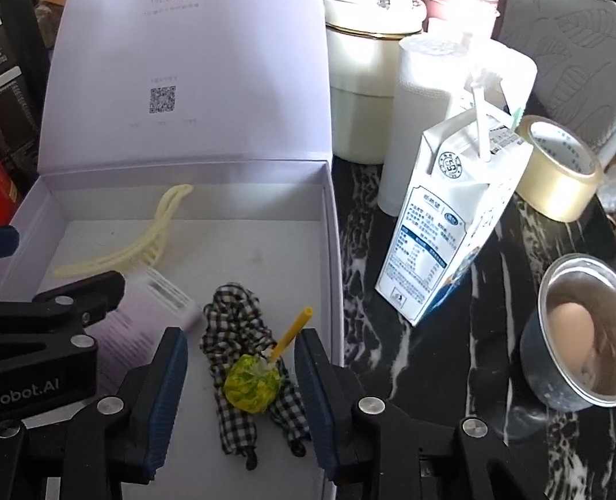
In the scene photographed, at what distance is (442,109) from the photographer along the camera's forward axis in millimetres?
192

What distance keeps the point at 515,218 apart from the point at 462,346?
0.138 m

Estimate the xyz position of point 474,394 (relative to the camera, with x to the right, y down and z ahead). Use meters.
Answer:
(0.104, 0.086, 0.186)

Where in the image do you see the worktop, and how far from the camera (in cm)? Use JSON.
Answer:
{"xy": [443, 374], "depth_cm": 19.4}

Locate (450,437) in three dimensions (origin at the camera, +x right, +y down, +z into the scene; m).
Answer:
(0.036, 0.044, 0.071)

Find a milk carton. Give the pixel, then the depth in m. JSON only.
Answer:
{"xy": [444, 225], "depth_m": 0.154}

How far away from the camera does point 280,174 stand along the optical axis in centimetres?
22.2

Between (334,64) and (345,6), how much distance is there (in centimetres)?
4.4

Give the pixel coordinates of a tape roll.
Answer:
[556, 173]

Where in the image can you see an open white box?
[326,288]

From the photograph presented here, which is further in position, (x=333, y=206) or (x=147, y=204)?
(x=147, y=204)

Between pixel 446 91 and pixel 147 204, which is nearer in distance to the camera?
pixel 446 91

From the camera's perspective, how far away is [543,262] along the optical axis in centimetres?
24.6

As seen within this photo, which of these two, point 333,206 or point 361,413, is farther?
point 333,206

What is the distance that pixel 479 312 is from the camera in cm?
21.9

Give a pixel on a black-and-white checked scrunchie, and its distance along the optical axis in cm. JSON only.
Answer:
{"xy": [234, 311], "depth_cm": 18.4}

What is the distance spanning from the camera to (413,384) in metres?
0.191

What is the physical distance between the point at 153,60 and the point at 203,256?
14.6 cm

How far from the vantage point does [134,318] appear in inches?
7.40

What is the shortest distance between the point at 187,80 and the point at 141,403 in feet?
0.679

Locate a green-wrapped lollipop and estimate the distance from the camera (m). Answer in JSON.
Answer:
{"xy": [251, 383], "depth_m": 0.152}

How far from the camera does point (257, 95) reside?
209 millimetres

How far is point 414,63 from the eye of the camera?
0.175 m
